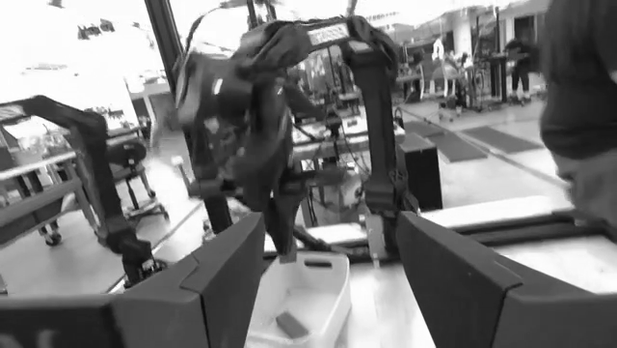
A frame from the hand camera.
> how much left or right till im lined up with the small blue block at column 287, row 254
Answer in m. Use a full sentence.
The side offset from the fingertips to the small blue block at column 287, row 254 works out to 0.038m left.
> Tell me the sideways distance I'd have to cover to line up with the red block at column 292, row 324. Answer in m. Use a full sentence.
For the fingers to line up with the red block at column 292, row 324, the hand should shift 0.034m left.
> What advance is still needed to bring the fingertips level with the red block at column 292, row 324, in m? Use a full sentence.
The gripper's remaining advance to be level with the red block at column 292, row 324 is 0.280m.
